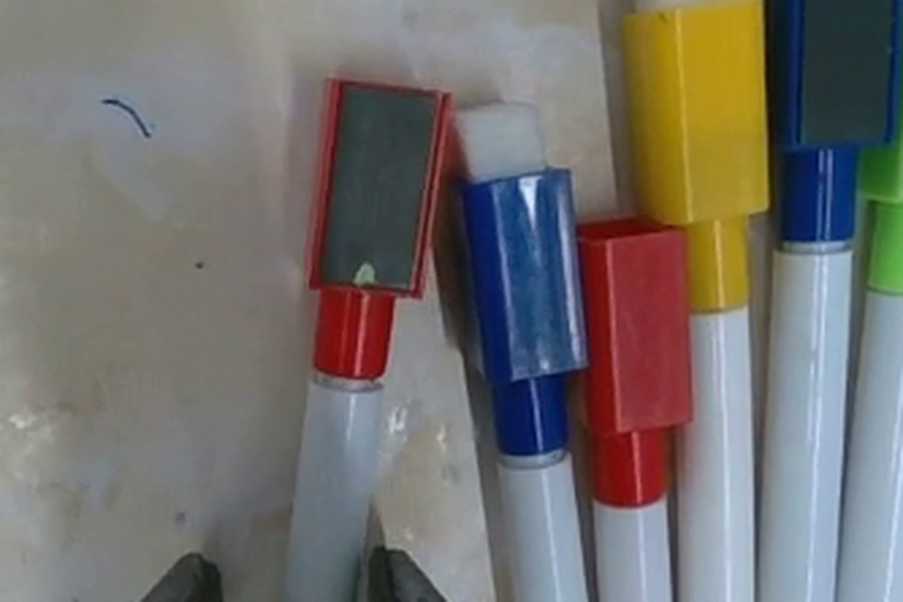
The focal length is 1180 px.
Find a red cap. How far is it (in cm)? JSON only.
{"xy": [633, 250], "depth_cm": 13.2}
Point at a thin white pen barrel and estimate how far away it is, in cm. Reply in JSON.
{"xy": [337, 467], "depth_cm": 14.1}
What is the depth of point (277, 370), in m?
0.146
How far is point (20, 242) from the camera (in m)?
0.139
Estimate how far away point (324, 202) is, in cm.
13.0
